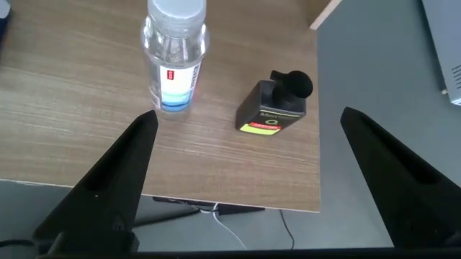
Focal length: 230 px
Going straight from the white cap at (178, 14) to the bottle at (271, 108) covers 156 millimetres.
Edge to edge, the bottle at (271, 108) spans 71 millimetres.
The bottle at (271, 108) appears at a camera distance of 279 millimetres.
